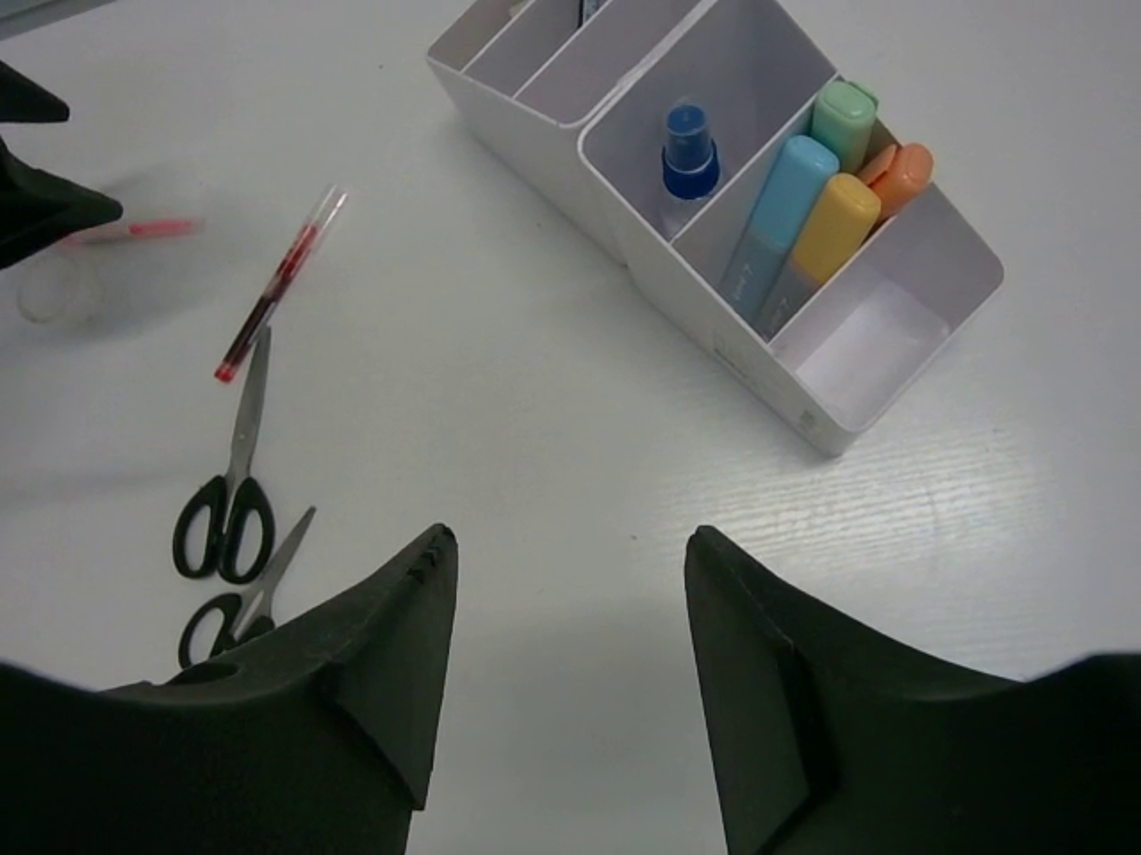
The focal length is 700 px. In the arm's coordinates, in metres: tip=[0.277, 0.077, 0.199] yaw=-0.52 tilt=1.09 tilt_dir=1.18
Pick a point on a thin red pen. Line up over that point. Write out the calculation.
Thin red pen: pixel (323, 214)
Going straight down, the gripper lands at: (678, 575)
Gap right in the picture ≈ -0.213 m
Gap up in the picture ≈ 0.226 m
Picture right, in the arm's axes = (cos(yaw), sin(yaw)) = (cos(-0.52), sin(-0.52)) = (0.868, -0.497)
Picture up, in the arm's axes = (-sin(yaw), cos(yaw)) = (0.497, 0.868)
Move = gap right * picture right + gap up * picture up = -0.213 * (0.868, -0.497) + 0.226 * (0.497, 0.868) = (-0.073, 0.302) m
Target = tip + move = (0.277, 0.077) + (-0.073, 0.302) = (0.204, 0.379) m
Distance to move = sqrt((-0.073)^2 + 0.302^2) = 0.311 m
Already lined up (within 0.02 m)? 0.311 >= 0.02, so no
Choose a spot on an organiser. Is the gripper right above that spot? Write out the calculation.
Organiser: pixel (567, 98)
Going straight down, the gripper lands at: (678, 575)
Gap right in the picture ≈ -0.028 m
Gap up in the picture ≈ 0.200 m
Picture right, in the arm's axes = (cos(yaw), sin(yaw)) = (cos(-0.52), sin(-0.52)) = (0.868, -0.497)
Picture up, in the arm's axes = (-sin(yaw), cos(yaw)) = (0.497, 0.868)
Move = gap right * picture right + gap up * picture up = -0.028 * (0.868, -0.497) + 0.200 * (0.497, 0.868) = (0.075, 0.188) m
Target = tip + move = (0.277, 0.077) + (0.075, 0.188) = (0.352, 0.265) m
Distance to move = sqrt(0.075^2 + 0.188^2) = 0.202 m
Lined up (within 0.02 m)? 0.202 >= 0.02, so no
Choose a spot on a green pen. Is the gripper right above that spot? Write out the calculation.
Green pen: pixel (845, 105)
Going straight down, the gripper lands at: (678, 575)
Gap right in the picture ≈ 0.081 m
Gap up in the picture ≈ 0.162 m
Picture right, in the arm's axes = (cos(yaw), sin(yaw)) = (cos(-0.52), sin(-0.52)) = (0.868, -0.497)
Picture up, in the arm's axes = (-sin(yaw), cos(yaw)) = (0.497, 0.868)
Move = gap right * picture right + gap up * picture up = 0.081 * (0.868, -0.497) + 0.162 * (0.497, 0.868) = (0.151, 0.100) m
Target = tip + move = (0.277, 0.077) + (0.151, 0.100) = (0.428, 0.177) m
Distance to move = sqrt(0.151^2 + 0.100^2) = 0.181 m
Lined up (within 0.02 m)? 0.181 >= 0.02, so no
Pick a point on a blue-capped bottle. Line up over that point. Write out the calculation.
Blue-capped bottle: pixel (690, 168)
Going straight down, the gripper lands at: (678, 575)
Gap right in the picture ≈ 0.023 m
Gap up in the picture ≈ 0.150 m
Picture right, in the arm's axes = (cos(yaw), sin(yaw)) = (cos(-0.52), sin(-0.52)) = (0.868, -0.497)
Picture up, in the arm's axes = (-sin(yaw), cos(yaw)) = (0.497, 0.868)
Move = gap right * picture right + gap up * picture up = 0.023 * (0.868, -0.497) + 0.150 * (0.497, 0.868) = (0.095, 0.119) m
Target = tip + move = (0.277, 0.077) + (0.095, 0.119) = (0.372, 0.196) m
Distance to move = sqrt(0.095^2 + 0.119^2) = 0.152 m
Already lined up (within 0.02 m)? 0.152 >= 0.02, so no
